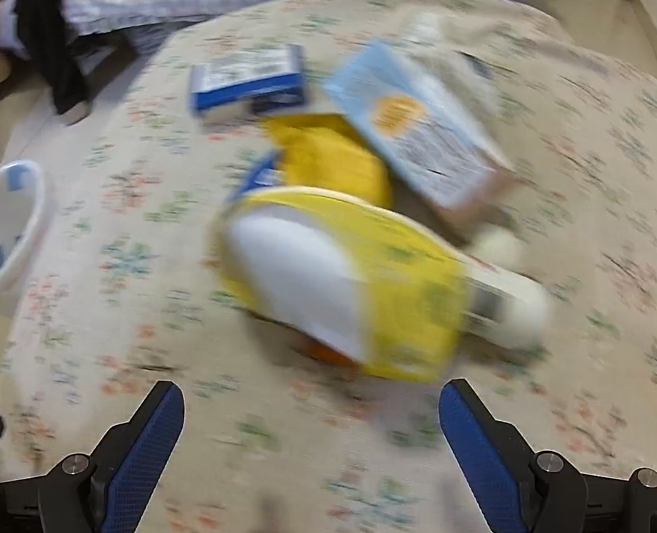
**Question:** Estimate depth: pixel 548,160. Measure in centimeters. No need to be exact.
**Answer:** The estimated depth of pixel 548,160 from the camera is 25 cm.

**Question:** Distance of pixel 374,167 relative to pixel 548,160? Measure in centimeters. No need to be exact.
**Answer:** As the crow flies, pixel 548,160 to pixel 374,167 is 15 cm.

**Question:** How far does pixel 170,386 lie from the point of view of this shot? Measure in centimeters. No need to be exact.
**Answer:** The depth of pixel 170,386 is 10 cm.

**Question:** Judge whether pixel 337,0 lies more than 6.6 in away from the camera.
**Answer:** yep

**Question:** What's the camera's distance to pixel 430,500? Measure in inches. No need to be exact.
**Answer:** The range from the camera to pixel 430,500 is 6 in.

